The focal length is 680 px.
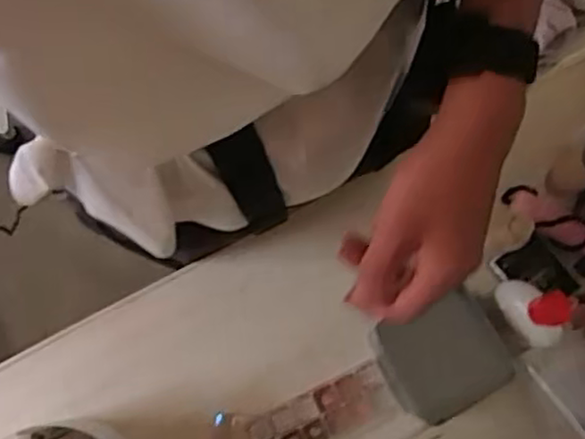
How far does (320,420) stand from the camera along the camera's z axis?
1.972 ft

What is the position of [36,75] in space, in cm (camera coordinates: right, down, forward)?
(-11.3, -6.3, 29.2)

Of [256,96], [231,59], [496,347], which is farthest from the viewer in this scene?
[496,347]

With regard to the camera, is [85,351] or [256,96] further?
[85,351]

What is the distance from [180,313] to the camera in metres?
0.611

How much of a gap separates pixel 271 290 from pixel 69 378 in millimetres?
190

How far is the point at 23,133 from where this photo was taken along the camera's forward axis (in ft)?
4.494

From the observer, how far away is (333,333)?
0.618 metres

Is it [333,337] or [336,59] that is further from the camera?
[333,337]

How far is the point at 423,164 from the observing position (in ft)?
1.286

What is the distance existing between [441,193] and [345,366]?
0.267 m

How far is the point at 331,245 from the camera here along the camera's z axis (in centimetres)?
62.9

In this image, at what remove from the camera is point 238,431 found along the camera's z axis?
0.594 meters

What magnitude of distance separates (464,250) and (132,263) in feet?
3.090

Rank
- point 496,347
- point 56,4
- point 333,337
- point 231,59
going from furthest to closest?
point 333,337
point 496,347
point 231,59
point 56,4

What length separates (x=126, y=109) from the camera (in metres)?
0.330

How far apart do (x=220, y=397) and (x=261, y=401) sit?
0.036 metres

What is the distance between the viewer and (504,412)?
2.148 feet

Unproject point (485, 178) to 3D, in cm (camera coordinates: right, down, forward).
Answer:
(11.0, -2.4, 39.3)

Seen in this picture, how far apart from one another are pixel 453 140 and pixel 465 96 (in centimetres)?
2.5

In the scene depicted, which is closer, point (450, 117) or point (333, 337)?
point (450, 117)

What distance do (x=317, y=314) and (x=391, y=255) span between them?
223 millimetres

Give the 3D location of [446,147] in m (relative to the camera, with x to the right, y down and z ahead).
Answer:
(0.086, -0.040, 0.384)
